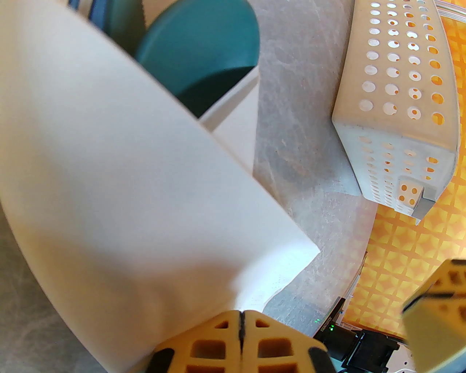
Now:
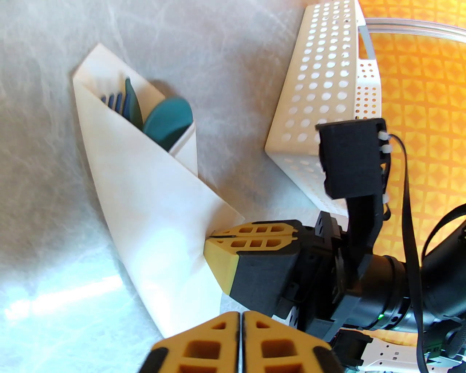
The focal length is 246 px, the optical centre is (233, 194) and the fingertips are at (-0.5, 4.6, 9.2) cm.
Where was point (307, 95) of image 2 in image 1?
[387, 53]
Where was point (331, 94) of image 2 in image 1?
[420, 59]
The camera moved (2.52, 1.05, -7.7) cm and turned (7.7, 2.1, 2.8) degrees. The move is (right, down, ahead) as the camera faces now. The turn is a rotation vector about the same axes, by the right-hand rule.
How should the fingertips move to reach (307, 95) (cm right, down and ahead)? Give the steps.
Same point in image 1: (387, 53)
Lens distortion: too large to triangulate
Depth by eye ≈ 20.7 cm
Right of the camera ≈ 6.9 cm
Down from the camera ≈ -9.3 cm
From the fingertips = (right, down, depth) - fingertips = (6.9, -9.3, 20.7) - (-0.5, 4.6, 9.2) = (7.4, -13.9, 11.5) cm
Between the fingers? no
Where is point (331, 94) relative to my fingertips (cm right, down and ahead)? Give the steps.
Same point in image 1: (420, 59)
Lens distortion: too large to triangulate
Depth by eye ≈ 19.0 cm
Right of the camera ≈ 8.7 cm
Down from the camera ≈ -8.9 cm
From the fingertips = (right, down, depth) - fingertips = (8.7, -8.9, 19.0) - (-0.5, 4.6, 9.2) = (9.2, -13.5, 9.8) cm
Between the fingers? no
